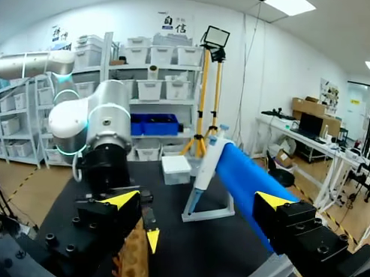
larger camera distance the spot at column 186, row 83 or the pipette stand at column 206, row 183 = the spot at column 186, row 83
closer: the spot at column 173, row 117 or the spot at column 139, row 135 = the spot at column 139, row 135
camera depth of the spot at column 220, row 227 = 40 cm
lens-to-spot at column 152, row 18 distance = 186 cm
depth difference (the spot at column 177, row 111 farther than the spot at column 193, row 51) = 76 cm
